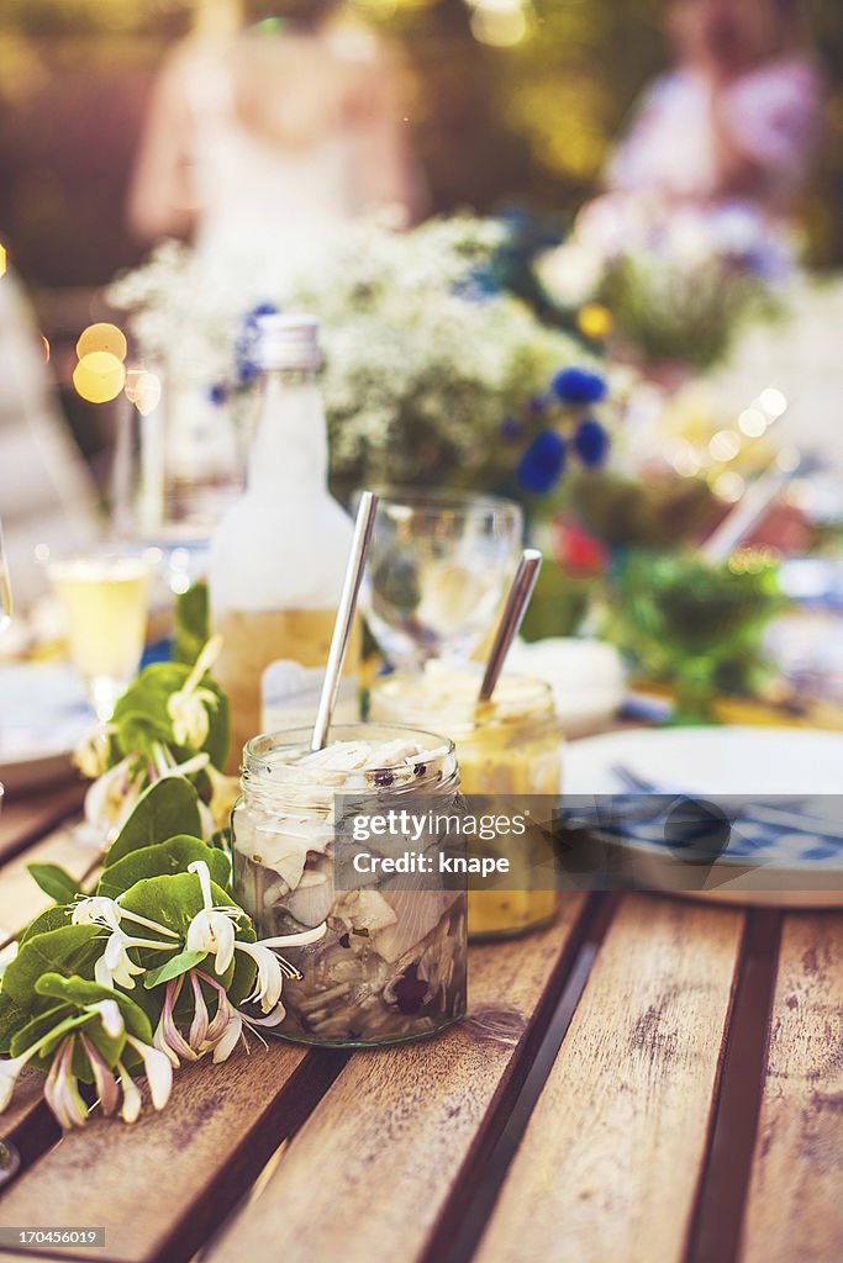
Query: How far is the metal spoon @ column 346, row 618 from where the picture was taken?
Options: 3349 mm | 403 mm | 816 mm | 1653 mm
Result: 816 mm
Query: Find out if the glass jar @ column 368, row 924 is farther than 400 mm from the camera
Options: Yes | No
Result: Yes
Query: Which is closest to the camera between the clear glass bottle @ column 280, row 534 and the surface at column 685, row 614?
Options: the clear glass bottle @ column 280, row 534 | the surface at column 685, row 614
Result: the clear glass bottle @ column 280, row 534
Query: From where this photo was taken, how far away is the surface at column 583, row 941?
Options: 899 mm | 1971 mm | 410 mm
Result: 899 mm
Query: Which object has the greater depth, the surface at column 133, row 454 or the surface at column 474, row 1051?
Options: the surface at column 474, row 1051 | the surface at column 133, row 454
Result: the surface at column 133, row 454
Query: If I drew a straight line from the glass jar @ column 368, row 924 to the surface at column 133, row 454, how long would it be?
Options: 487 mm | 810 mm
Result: 487 mm
